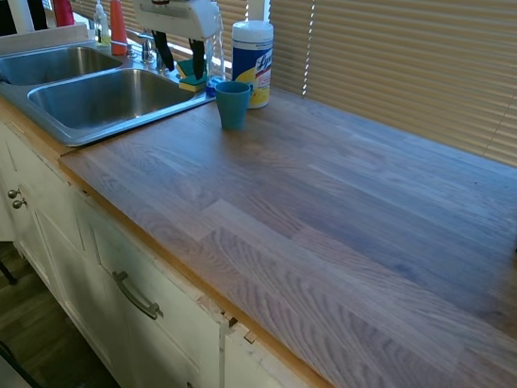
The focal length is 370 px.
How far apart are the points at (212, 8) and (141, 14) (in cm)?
17.1
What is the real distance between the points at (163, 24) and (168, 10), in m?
0.033
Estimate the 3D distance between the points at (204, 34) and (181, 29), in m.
0.058
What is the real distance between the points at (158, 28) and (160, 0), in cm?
7.6
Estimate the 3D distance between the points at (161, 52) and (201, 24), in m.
0.168
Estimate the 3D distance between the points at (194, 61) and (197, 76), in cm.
3.4
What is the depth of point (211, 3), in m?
0.660
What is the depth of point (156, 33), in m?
0.768
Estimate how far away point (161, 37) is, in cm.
77.1
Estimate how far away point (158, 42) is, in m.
0.781
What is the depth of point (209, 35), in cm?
67.6
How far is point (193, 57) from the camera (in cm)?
73.3
